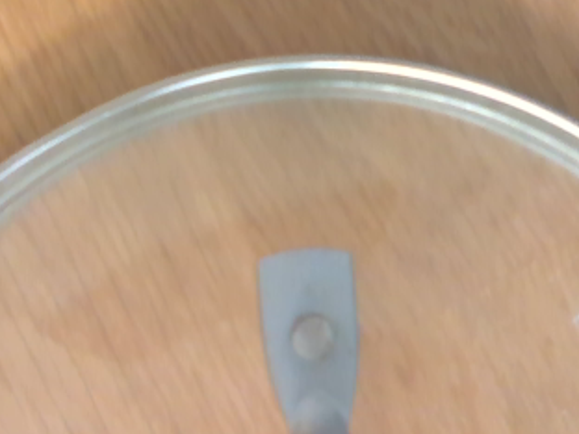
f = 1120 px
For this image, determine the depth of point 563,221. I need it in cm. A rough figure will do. 19 cm.
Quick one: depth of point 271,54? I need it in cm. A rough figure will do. 19 cm.
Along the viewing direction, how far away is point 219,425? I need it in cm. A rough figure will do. 19 cm.
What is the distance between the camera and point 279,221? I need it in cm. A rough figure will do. 19 cm.
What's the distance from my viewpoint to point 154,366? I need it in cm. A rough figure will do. 19 cm.
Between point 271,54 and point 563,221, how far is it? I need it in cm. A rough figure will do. 6 cm.
